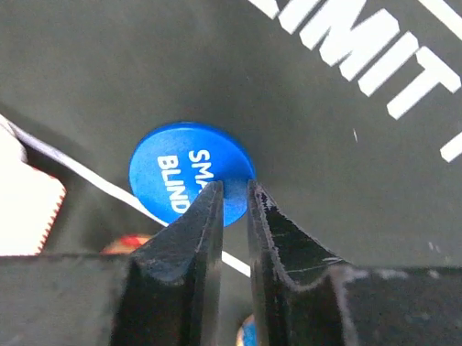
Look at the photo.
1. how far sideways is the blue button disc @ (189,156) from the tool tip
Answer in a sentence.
The lateral offset of the blue button disc @ (189,156) from the gripper fingertips is 1.6 centimeters left.
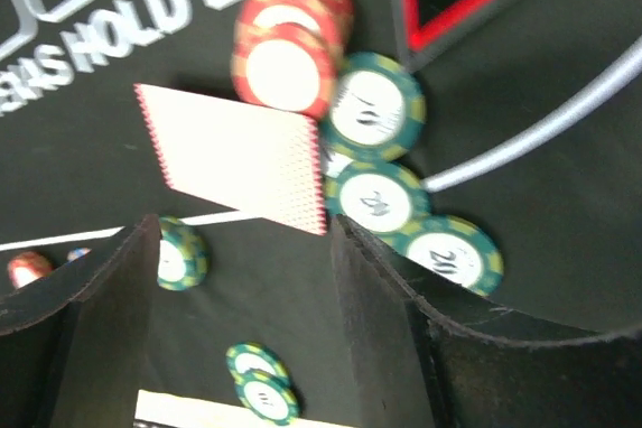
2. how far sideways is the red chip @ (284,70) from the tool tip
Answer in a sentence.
The lateral offset of the red chip @ (284,70) from the gripper fingertips is 1.5 centimeters right.
